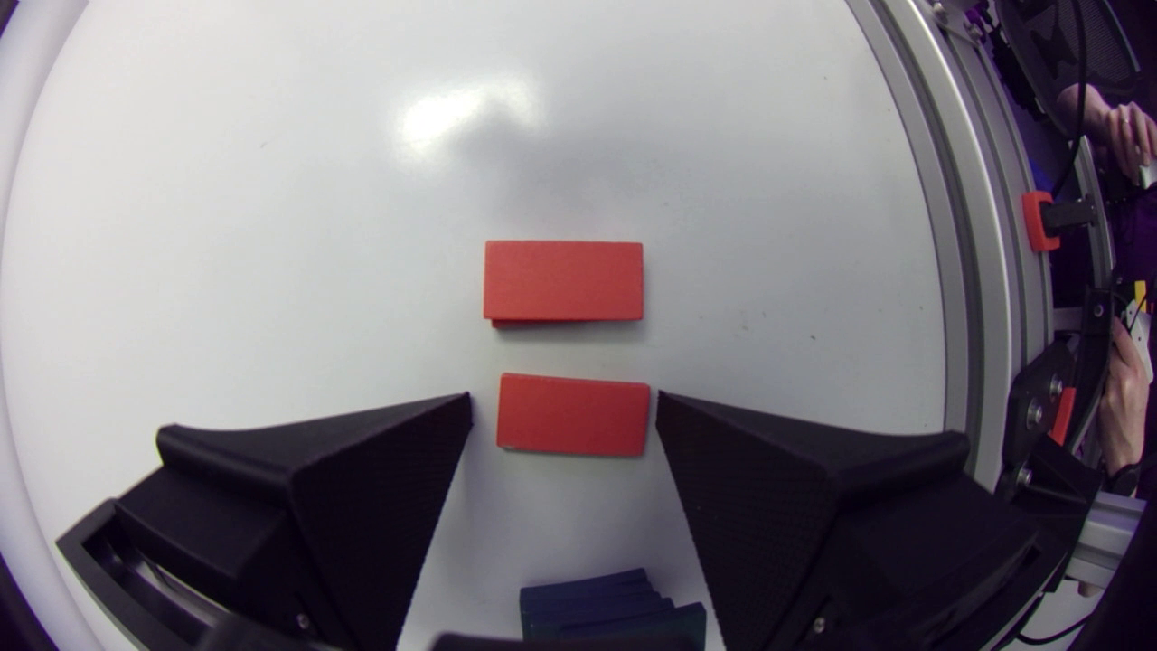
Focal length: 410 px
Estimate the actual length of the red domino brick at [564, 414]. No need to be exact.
4 cm

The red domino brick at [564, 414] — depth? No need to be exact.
11 cm

